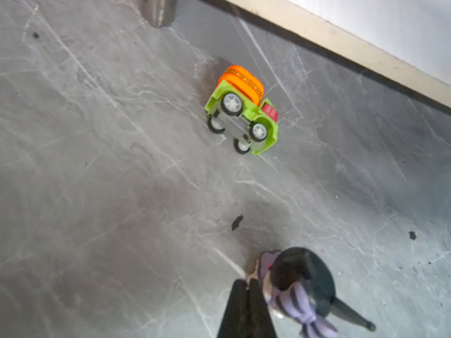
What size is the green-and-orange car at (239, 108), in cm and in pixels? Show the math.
True size ≈ 4.6 cm
Endpoints: (215, 89), (277, 138)
Size in the image = √((277 − 215)² + (138 − 89)²) = 79 px
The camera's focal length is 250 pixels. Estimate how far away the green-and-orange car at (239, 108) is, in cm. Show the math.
Depth = focal length × true size ÷ size in the image = 250 × 4.6 ÷ 79 = 14.6 cm
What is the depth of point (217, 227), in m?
0.154
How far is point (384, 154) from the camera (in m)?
0.229
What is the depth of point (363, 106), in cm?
23.2
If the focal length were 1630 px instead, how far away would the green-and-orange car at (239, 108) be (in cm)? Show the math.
Depth = focal length × true size ÷ size in the image = 1630 × 4.6 ÷ 79 = 94.9 cm
